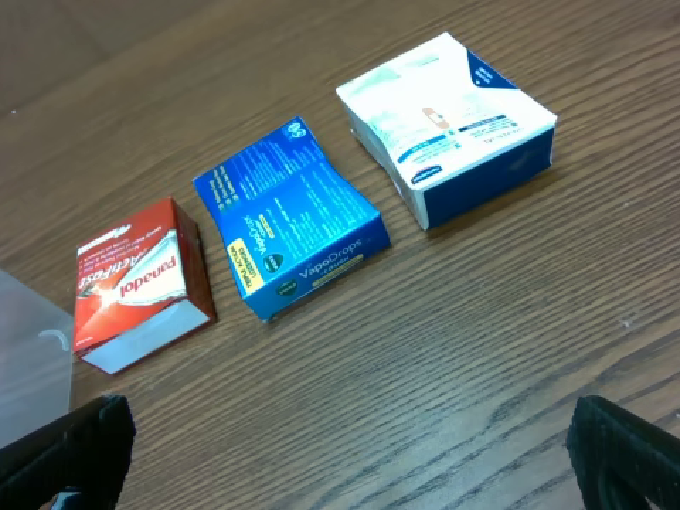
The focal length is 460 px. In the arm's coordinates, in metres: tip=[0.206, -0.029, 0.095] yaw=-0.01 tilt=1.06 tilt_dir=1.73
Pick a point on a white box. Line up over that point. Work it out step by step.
White box: pixel (448, 125)
Spot straight below the gripper: (424, 493)
Gap right in the image ≈ 0.033 m
Gap up in the image ≈ 0.164 m
Image right, in the arm's axes = (cos(yaw), sin(yaw)) = (cos(-0.01), sin(-0.01)) = (1.000, -0.010)
Image up, in the arm's axes = (-sin(yaw), cos(yaw)) = (0.010, 1.000)
Move = gap right * image right + gap up * image up = 0.033 * (1.000, -0.010) + 0.164 * (0.010, 1.000) = (0.035, 0.164) m
Goal = tip + move = (0.206, -0.029) + (0.035, 0.164) = (0.241, 0.135) m
Distance to move = sqrt(0.035^2 + 0.164^2) = 0.168 m
Lined up already (within 0.02 m)? 0.168 >= 0.02, so no
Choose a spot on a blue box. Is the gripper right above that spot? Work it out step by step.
Blue box: pixel (293, 217)
Spot straight below the gripper: (424, 493)
Gap right in the image ≈ -0.053 m
Gap up in the image ≈ 0.129 m
Image right, in the arm's axes = (cos(yaw), sin(yaw)) = (cos(-0.01), sin(-0.01)) = (1.000, -0.010)
Image up, in the arm's axes = (-sin(yaw), cos(yaw)) = (0.010, 1.000)
Move = gap right * image right + gap up * image up = -0.053 * (1.000, -0.010) + 0.129 * (0.010, 1.000) = (-0.052, 0.130) m
Goal = tip + move = (0.206, -0.029) + (-0.052, 0.130) = (0.154, 0.101) m
Distance to move = sqrt((-0.052)^2 + 0.130^2) = 0.140 m
Lined up (within 0.02 m)? 0.140 >= 0.02, so no
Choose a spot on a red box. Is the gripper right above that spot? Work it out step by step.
Red box: pixel (138, 285)
Spot straight below the gripper: (424, 493)
Gap right in the image ≈ -0.146 m
Gap up in the image ≈ 0.104 m
Image right, in the arm's axes = (cos(yaw), sin(yaw)) = (cos(-0.01), sin(-0.01)) = (1.000, -0.010)
Image up, in the arm's axes = (-sin(yaw), cos(yaw)) = (0.010, 1.000)
Move = gap right * image right + gap up * image up = -0.146 * (1.000, -0.010) + 0.104 * (0.010, 1.000) = (-0.145, 0.105) m
Goal = tip + move = (0.206, -0.029) + (-0.145, 0.105) = (0.061, 0.076) m
Distance to move = sqrt((-0.145)^2 + 0.105^2) = 0.179 m
Lined up (within 0.02 m)? 0.179 >= 0.02, so no
